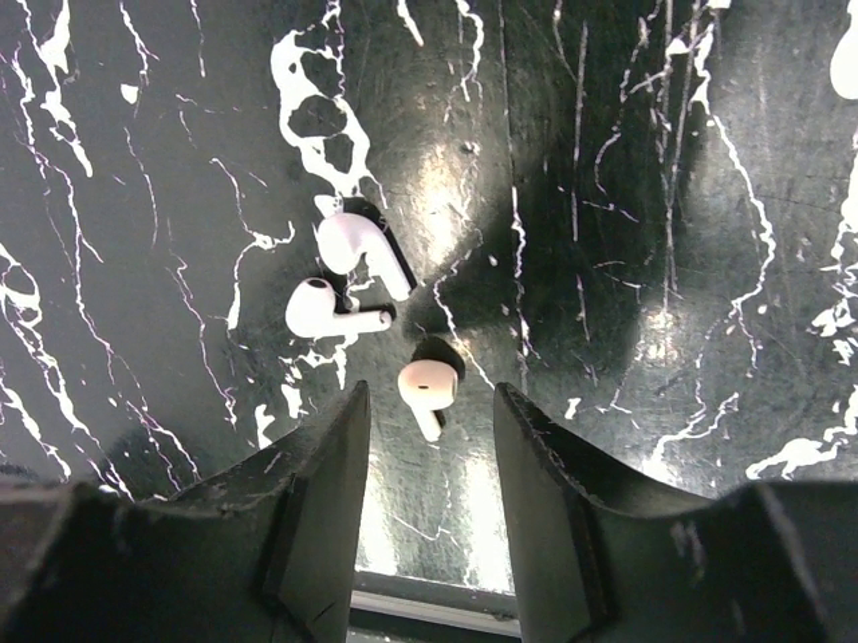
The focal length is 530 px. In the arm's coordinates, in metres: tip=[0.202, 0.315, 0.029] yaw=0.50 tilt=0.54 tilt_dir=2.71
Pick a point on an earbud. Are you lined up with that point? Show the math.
Earbud: at (346, 235)
Spot straight below the gripper: (440, 376)
Gap right in the picture ~ -0.026 m
Gap up in the picture ~ 0.043 m
Picture right, in the arm's axes = (cos(yaw), sin(yaw)) = (cos(0.50), sin(0.50)) = (0.878, 0.479)
Picture up, in the arm's axes = (-sin(yaw), cos(yaw)) = (-0.479, 0.878)
Move = gap right * picture right + gap up * picture up = -0.026 * (0.878, 0.479) + 0.043 * (-0.479, 0.878) = (-0.043, 0.025) m
Goal = tip + move = (0.202, 0.315) + (-0.043, 0.025) = (0.159, 0.340) m
Distance to move = sqrt((-0.043)**2 + 0.025**2) = 0.050 m
Lined up (within 0.02 m)? 0.050 >= 0.02, so no
